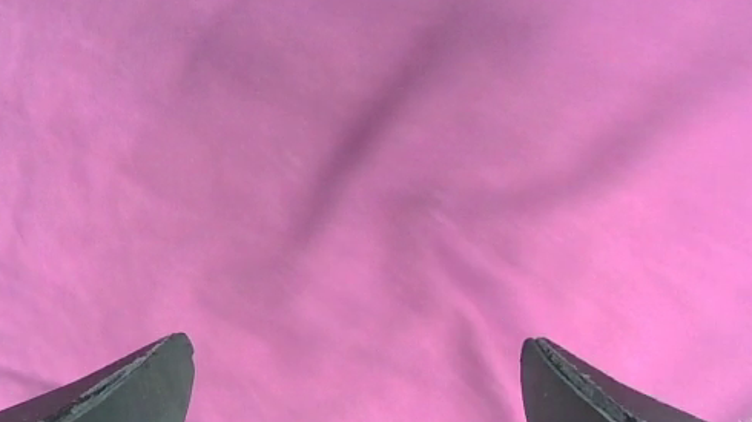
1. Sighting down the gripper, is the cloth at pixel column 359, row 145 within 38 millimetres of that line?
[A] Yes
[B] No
A
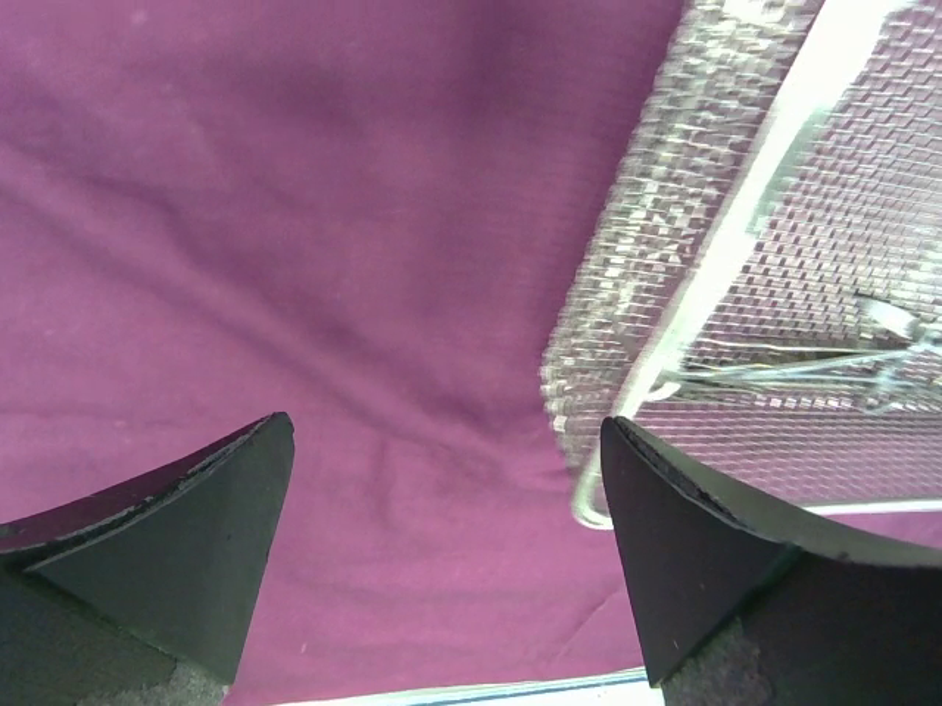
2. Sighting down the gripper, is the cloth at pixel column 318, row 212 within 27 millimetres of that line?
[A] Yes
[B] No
B
